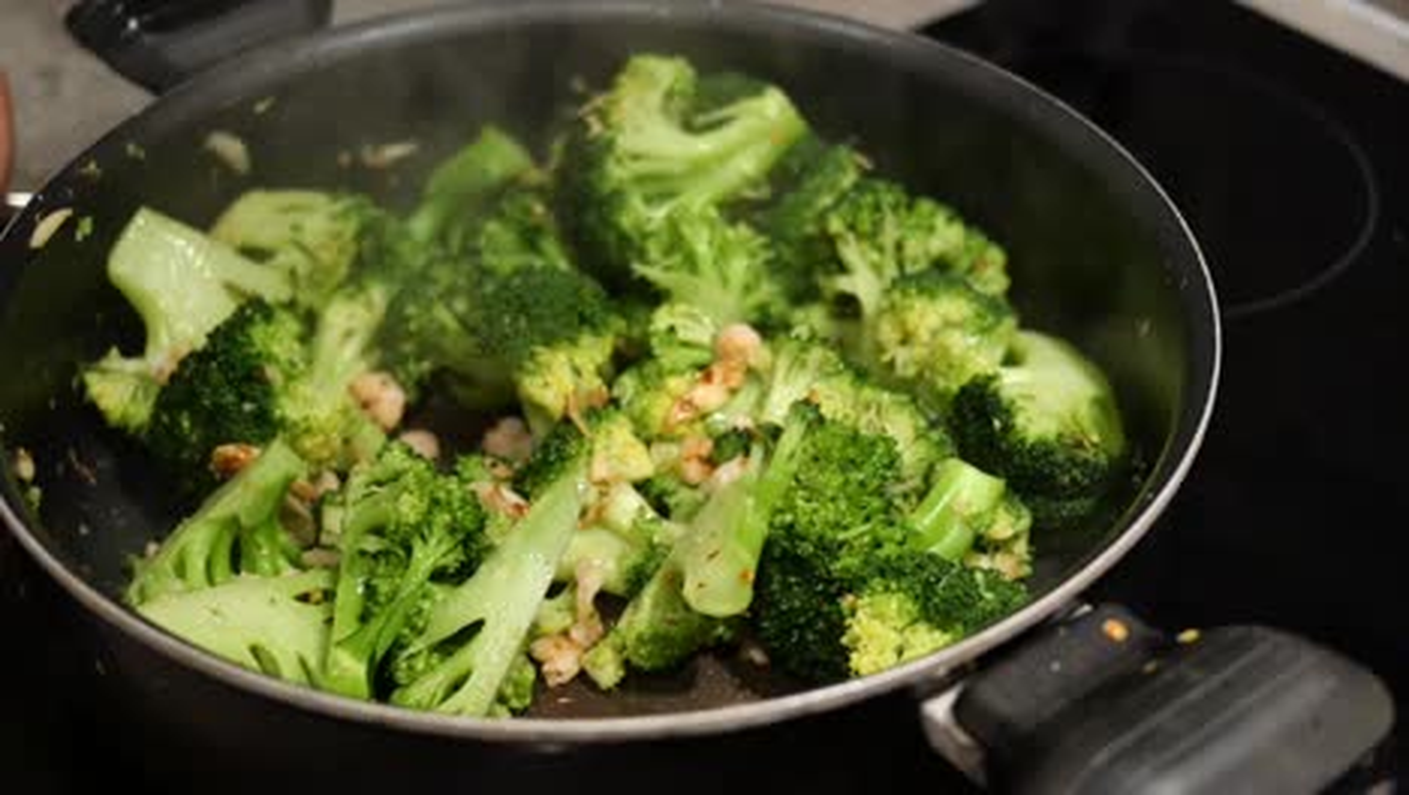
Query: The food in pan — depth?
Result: Around 55.8 cm.
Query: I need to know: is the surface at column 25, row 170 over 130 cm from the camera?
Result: no
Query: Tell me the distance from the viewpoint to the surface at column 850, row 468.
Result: 51.6 cm from the camera.
